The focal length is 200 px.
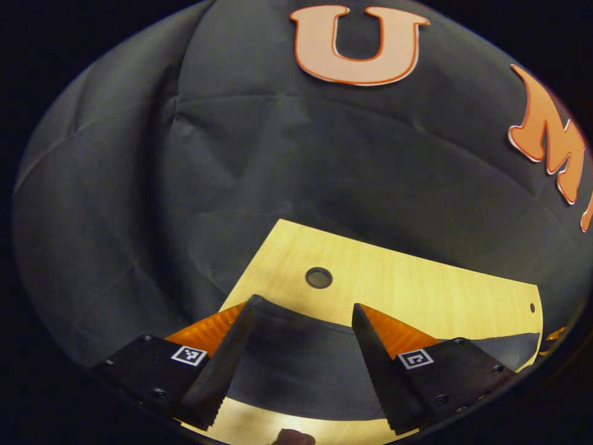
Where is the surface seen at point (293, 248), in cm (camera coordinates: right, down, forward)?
(-0.7, 5.9, 39.9)

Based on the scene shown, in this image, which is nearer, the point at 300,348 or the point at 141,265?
the point at 300,348

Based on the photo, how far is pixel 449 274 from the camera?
0.37m

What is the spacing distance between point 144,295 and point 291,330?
480 millimetres

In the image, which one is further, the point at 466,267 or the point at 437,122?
the point at 466,267

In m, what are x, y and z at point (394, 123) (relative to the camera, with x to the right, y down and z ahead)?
(0.159, -0.187, 0.259)

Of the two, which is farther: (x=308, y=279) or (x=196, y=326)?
(x=308, y=279)

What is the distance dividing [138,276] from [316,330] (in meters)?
0.49

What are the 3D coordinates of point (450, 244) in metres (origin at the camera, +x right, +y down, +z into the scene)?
(0.345, 0.054, 0.345)

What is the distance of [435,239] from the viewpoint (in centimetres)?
35.8

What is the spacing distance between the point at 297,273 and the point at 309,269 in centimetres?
2.5

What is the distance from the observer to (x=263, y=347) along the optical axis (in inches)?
9.14

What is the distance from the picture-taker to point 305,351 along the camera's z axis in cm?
23.3

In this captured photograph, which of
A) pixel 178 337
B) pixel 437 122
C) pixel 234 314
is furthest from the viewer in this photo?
pixel 437 122

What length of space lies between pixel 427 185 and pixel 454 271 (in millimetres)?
287

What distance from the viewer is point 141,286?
412mm

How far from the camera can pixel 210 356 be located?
7.2 cm

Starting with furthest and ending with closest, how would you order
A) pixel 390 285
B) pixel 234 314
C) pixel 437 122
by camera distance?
pixel 390 285
pixel 437 122
pixel 234 314

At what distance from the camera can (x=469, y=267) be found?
0.36 metres

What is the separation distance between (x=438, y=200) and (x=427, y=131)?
151mm

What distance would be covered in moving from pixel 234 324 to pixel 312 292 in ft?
0.78

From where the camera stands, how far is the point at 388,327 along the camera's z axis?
10.0cm

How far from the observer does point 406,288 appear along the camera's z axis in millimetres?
348
